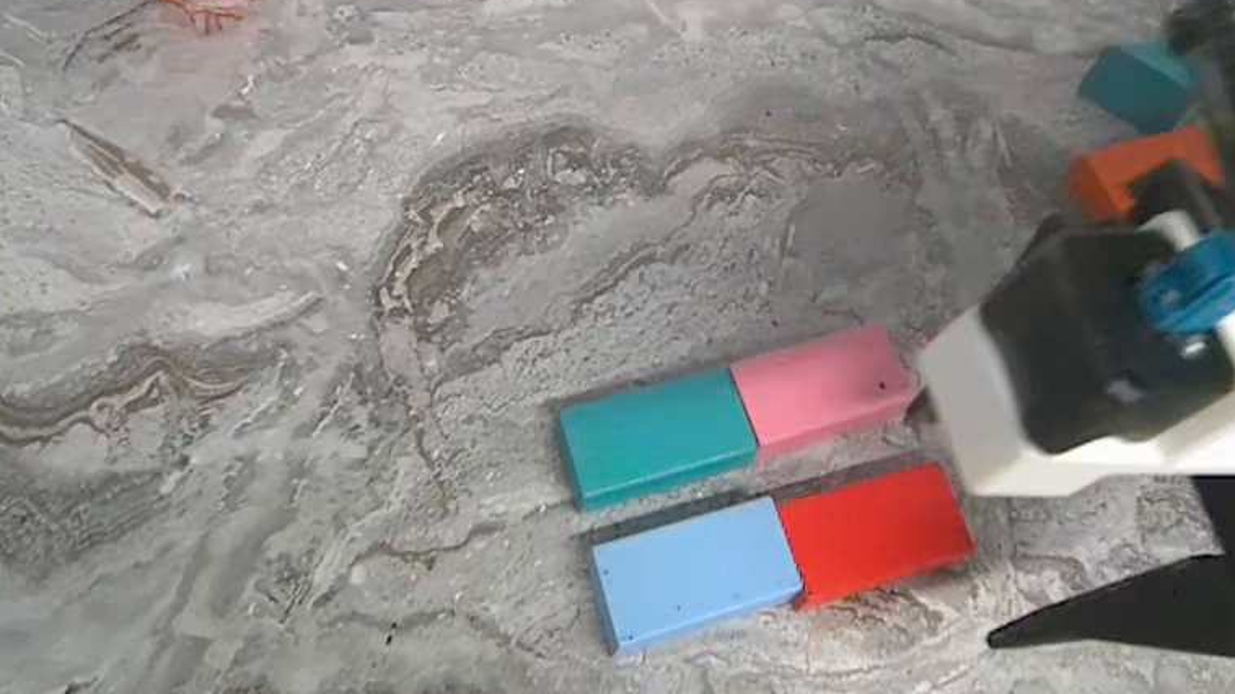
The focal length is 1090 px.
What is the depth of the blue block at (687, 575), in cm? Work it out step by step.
Physical size ~ 6.0 cm
Opposite edges: (603, 602), (788, 544)
Apparent size = sqrt((788 - 603)**2 + (602 - 544)**2) = 194 px
Depth = focal length * physical size / apparent size = 1090 * 6.0 / 194 = 33.7 cm
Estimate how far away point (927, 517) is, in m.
0.351
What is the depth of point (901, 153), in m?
0.442
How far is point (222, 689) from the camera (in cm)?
30.6
